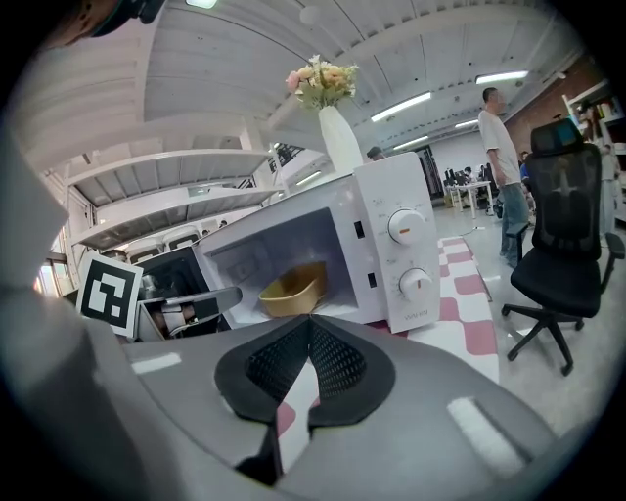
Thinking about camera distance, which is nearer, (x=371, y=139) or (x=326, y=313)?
(x=326, y=313)

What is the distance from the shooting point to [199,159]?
1027mm

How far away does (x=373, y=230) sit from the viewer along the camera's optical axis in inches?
6.42

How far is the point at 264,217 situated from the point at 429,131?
600.7 cm

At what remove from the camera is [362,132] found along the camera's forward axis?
10.902 feet

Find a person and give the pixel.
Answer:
(503, 157)

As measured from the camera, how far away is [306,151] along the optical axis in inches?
160.47

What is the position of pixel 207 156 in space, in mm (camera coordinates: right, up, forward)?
(-939, 799, 1039)

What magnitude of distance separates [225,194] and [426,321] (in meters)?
1.480

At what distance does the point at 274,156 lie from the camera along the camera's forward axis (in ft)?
4.976

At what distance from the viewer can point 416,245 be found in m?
0.151

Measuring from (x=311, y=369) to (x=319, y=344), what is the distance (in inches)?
6.30

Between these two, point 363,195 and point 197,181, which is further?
point 197,181

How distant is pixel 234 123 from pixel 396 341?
9.063 ft

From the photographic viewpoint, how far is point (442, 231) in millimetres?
2366

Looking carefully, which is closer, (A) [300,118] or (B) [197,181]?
(B) [197,181]

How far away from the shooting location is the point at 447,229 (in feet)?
7.686

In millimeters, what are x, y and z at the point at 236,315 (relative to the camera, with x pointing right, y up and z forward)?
(-180, -165, 306)
